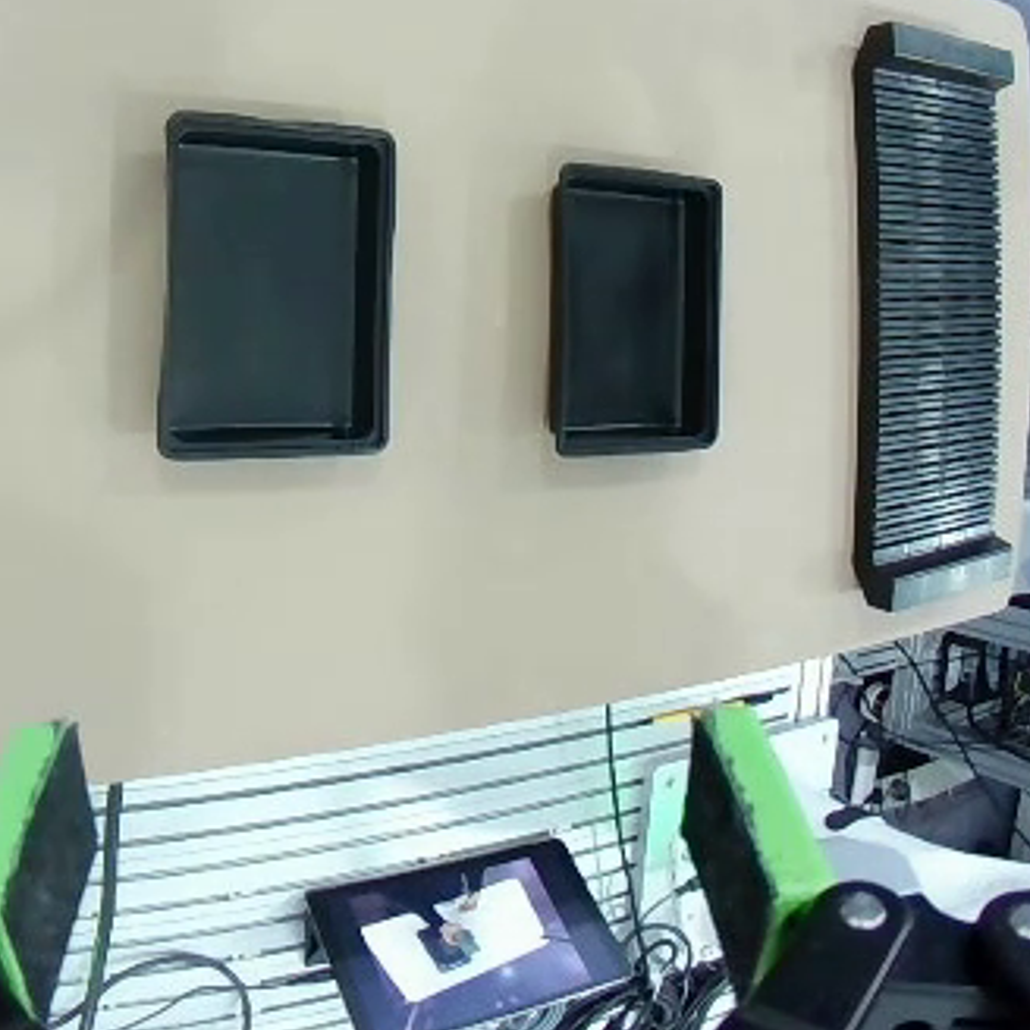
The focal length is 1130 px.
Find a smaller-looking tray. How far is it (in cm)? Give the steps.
Pixel: (632, 362)
Opposite edges: (633, 452), (638, 172)
Apparent size = √((638 - 633)² + (452 - 172)²) = 280 px
Physical size ≈ 18.8 cm
Depth = focal length · physical size / apparent size = 1130 · 18.8 / 280 = 75.9 cm
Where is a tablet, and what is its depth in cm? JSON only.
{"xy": [472, 940], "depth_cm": 84.5}
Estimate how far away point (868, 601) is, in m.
0.88
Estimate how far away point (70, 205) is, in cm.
60.4
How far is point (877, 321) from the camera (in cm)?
85.7
